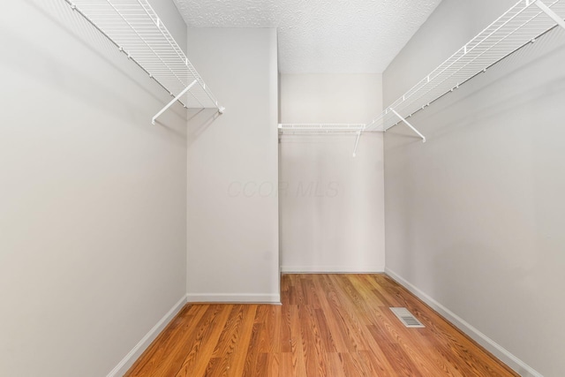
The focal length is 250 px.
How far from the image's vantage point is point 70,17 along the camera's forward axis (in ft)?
3.47

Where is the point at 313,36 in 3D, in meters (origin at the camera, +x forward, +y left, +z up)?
(2.51, -0.31, 1.53)

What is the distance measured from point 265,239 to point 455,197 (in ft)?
5.19

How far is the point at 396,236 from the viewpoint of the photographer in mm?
2855

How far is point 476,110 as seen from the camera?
5.49 ft

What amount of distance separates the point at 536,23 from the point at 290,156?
2313mm

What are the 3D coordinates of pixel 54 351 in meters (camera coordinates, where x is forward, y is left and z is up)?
(0.99, 0.90, -0.64)

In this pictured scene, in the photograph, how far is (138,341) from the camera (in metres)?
1.55

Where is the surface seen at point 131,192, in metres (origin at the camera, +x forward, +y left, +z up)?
(1.47, 0.89, -0.03)

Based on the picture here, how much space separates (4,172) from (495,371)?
2431 millimetres

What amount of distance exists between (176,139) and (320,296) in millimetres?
1963

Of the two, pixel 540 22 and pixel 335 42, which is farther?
pixel 335 42

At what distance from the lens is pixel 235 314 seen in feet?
6.86

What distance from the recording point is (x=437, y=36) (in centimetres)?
208

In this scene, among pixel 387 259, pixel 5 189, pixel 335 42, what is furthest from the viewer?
pixel 387 259

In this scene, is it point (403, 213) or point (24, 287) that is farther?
point (403, 213)

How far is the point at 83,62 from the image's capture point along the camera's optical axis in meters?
1.13

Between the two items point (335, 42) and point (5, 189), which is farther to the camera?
point (335, 42)

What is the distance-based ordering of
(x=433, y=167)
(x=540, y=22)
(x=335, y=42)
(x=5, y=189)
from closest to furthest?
(x=5, y=189), (x=540, y=22), (x=433, y=167), (x=335, y=42)

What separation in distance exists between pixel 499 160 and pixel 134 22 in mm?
2341

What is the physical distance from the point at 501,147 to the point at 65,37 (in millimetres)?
2287

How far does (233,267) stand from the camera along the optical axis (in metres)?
2.33

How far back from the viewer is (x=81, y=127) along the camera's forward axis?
1.12 metres
